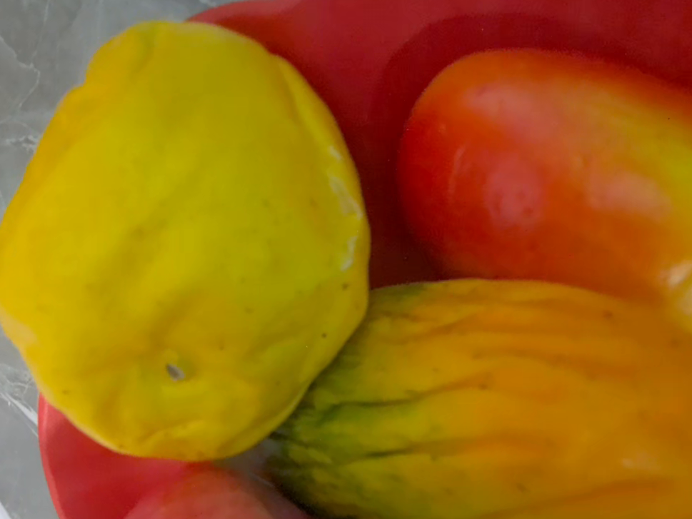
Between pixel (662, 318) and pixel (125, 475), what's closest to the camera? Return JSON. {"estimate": "pixel (662, 318)"}
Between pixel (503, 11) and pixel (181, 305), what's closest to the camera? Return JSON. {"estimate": "pixel (181, 305)"}
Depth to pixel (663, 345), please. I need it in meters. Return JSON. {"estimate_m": 0.089}
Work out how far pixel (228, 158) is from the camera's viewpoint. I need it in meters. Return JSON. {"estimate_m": 0.076}
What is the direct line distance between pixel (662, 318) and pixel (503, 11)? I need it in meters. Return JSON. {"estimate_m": 0.062}
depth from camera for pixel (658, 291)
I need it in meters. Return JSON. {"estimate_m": 0.092}
